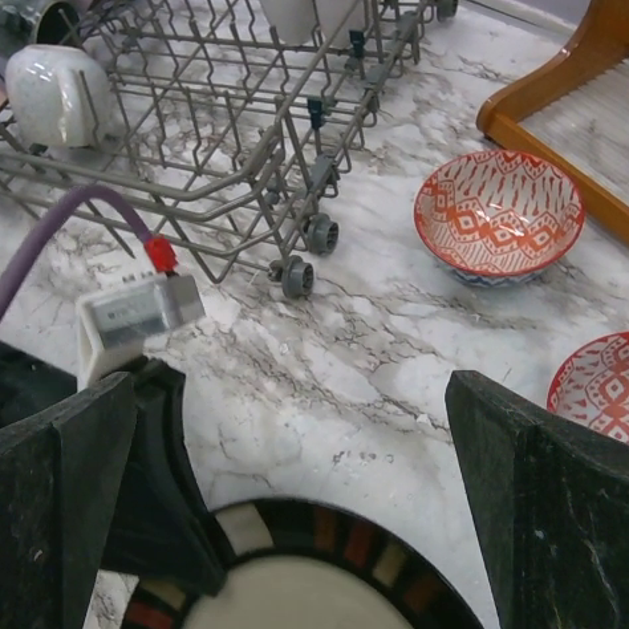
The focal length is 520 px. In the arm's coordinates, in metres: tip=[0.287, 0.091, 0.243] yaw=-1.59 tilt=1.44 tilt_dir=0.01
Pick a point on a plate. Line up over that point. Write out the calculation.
Plate: at (311, 565)
Spot straight below the gripper: (370, 526)
Gap right in the image ≈ -0.027 m
Gap up in the image ≈ -0.030 m
Image right, in the arm's axes = (cos(yaw), sin(yaw)) = (cos(-1.59), sin(-1.59)) = (-0.019, -1.000)
Image up, in the arm's axes = (-sin(yaw), cos(yaw)) = (1.000, -0.019)
Move = gap right × image right + gap up × image up = -0.027 × (-0.019, -1.000) + (-0.030) × (1.000, -0.019) = (-0.029, 0.028) m
Target = tip + move = (0.287, 0.091) + (-0.029, 0.028) = (0.258, 0.119) m
Distance to move = √((-0.029)² + 0.028²) = 0.040 m
Lined up to begin with (within 0.02 m)? 0.040 ≥ 0.02, so no
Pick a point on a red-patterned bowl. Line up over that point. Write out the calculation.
Red-patterned bowl: at (496, 212)
Spot straight below the gripper: (370, 526)
Gap right in the image ≈ 0.122 m
Gap up in the image ≈ 0.232 m
Image right, in the arm's axes = (cos(yaw), sin(yaw)) = (cos(-1.59), sin(-1.59)) = (-0.019, -1.000)
Image up, in the arm's axes = (-sin(yaw), cos(yaw)) = (1.000, -0.019)
Move = gap right × image right + gap up × image up = 0.122 × (-0.019, -1.000) + 0.232 × (1.000, -0.019) = (0.230, -0.126) m
Target = tip + move = (0.287, 0.091) + (0.230, -0.126) = (0.517, -0.035) m
Distance to move = √(0.230² + (-0.126)²) = 0.262 m
Lined up to begin with (within 0.02 m)? 0.262 ≥ 0.02, so no
